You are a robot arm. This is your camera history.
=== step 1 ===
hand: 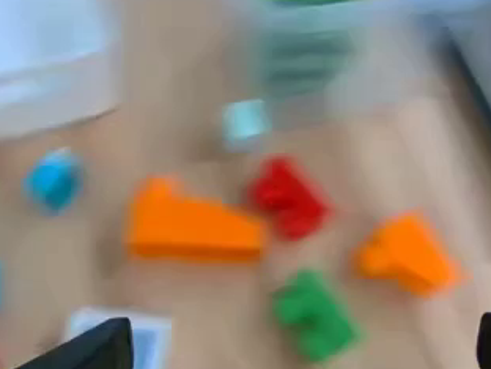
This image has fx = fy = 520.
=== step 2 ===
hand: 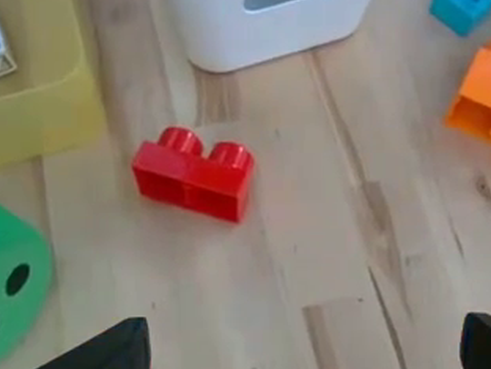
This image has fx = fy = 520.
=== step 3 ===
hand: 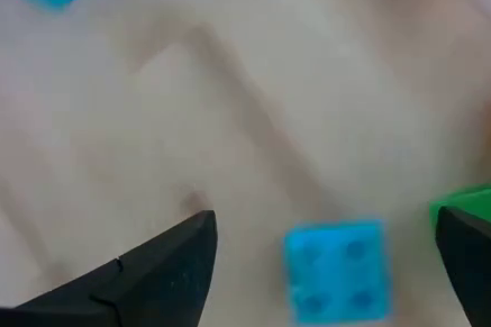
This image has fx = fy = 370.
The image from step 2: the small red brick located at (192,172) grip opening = 0.04 m.
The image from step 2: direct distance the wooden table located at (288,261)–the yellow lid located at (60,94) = 0.15 m.
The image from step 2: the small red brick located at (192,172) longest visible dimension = 0.06 m.
